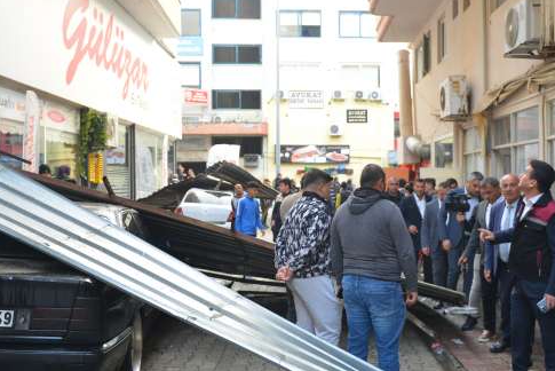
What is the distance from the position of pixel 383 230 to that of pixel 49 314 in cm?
233

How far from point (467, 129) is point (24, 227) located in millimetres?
12331

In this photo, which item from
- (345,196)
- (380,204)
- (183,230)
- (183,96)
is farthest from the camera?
(183,96)

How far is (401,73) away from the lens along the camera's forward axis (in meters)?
21.7

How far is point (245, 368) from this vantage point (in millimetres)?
6460

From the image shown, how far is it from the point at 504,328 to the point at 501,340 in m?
0.14

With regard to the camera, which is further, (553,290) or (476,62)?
(476,62)

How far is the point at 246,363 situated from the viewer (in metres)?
6.64

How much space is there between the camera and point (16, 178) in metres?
5.64

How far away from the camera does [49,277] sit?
442cm

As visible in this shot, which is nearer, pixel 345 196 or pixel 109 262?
pixel 109 262

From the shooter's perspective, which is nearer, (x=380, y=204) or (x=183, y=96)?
(x=380, y=204)

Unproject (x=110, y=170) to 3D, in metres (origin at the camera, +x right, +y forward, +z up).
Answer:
(-4.85, 20.12, 0.45)

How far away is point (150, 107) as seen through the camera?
2406 centimetres

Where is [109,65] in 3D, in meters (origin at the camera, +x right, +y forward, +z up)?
(-4.44, 18.28, 3.16)

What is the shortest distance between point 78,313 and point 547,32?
14.1ft

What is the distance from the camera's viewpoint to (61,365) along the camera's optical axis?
14.0 ft

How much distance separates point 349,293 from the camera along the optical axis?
198 inches

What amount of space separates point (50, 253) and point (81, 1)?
1272cm

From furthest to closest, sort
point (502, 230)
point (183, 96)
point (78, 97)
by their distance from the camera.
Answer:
point (183, 96), point (78, 97), point (502, 230)

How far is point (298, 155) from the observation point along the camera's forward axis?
41306 millimetres

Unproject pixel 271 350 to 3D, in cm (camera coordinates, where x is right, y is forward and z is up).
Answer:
(-3, 398, -95)

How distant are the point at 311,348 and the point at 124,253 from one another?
146cm
